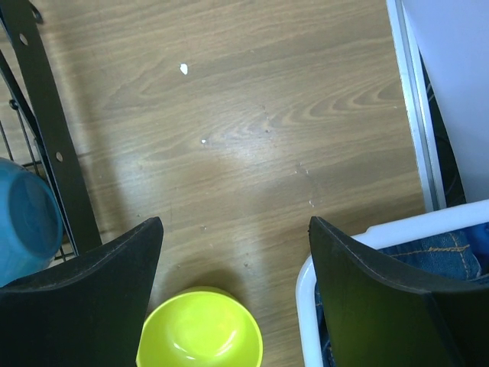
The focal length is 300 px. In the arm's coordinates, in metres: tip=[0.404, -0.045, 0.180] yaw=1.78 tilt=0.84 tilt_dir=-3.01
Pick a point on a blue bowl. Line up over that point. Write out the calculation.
Blue bowl: pixel (31, 225)
Going straight down, the gripper lands at: (228, 199)
Error right in the picture ~ -0.149 m
Error up in the picture ~ -0.011 m
Picture right, in the arm's axes = (cos(yaw), sin(yaw)) = (cos(1.78), sin(1.78)) = (-0.208, 0.978)
Picture up, in the arm's axes = (-sin(yaw), cos(yaw)) = (-0.978, -0.208)
Move = error right * picture right + error up * picture up = -0.149 * (-0.208, 0.978) + (-0.011) * (-0.978, -0.208) = (0.042, -0.143) m
Target = tip + move = (0.404, -0.045) + (0.042, -0.143) = (0.446, -0.188) m
Length of the move = sqrt(0.042**2 + (-0.143)**2) = 0.149 m
Lined up already (within 0.02 m)? 0.149 >= 0.02, so no
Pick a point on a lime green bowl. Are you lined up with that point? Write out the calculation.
Lime green bowl: pixel (201, 328)
Going straight down, the gripper lands at: (228, 199)
Error right in the picture ~ -0.031 m
Error up in the picture ~ -0.135 m
Picture right, in the arm's axes = (cos(yaw), sin(yaw)) = (cos(1.78), sin(1.78)) = (-0.208, 0.978)
Picture up, in the arm's axes = (-sin(yaw), cos(yaw)) = (-0.978, -0.208)
Move = error right * picture right + error up * picture up = -0.031 * (-0.208, 0.978) + (-0.135) * (-0.978, -0.208) = (0.138, -0.002) m
Target = tip + move = (0.404, -0.045) + (0.138, -0.002) = (0.542, -0.047) m
Length of the move = sqrt(0.138**2 + (-0.002)**2) = 0.138 m
Lined up (within 0.02 m)? 0.138 >= 0.02, so no
